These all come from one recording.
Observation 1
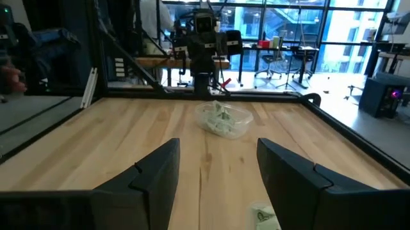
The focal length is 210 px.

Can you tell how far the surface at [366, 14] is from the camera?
About 389 cm from the camera.
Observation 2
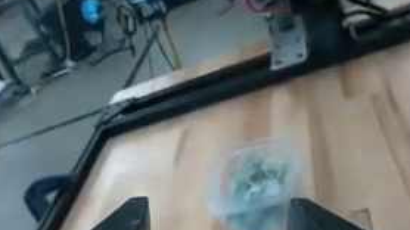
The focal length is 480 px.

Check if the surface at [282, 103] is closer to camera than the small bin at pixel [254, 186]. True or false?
False.
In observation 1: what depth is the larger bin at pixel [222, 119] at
Somewhere near 52 cm.
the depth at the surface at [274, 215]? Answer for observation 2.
It's roughly 41 cm from the lens.
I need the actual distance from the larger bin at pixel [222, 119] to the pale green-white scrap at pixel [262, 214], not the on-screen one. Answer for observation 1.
Looks like 26 cm.
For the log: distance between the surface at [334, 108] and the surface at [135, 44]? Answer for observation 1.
Around 293 cm.
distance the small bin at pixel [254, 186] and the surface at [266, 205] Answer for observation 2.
Roughly 2 cm in a straight line.
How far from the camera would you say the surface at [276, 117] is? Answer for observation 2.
Somewhere near 57 cm.
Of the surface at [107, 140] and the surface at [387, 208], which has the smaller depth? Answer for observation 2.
It's the surface at [387, 208].
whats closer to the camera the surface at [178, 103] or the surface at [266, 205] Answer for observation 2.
the surface at [266, 205]
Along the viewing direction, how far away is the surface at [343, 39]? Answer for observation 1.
I'd say 400 cm.
